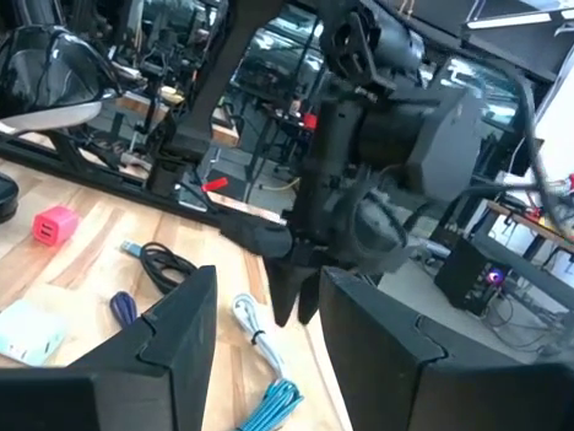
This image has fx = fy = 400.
From where the picture was taken, the small pink block at (x=57, y=221) is about 17.6 inches away.
The lateral shift required before the jaws line up with the small pink block at (x=57, y=221) is 8.5 inches to the left.
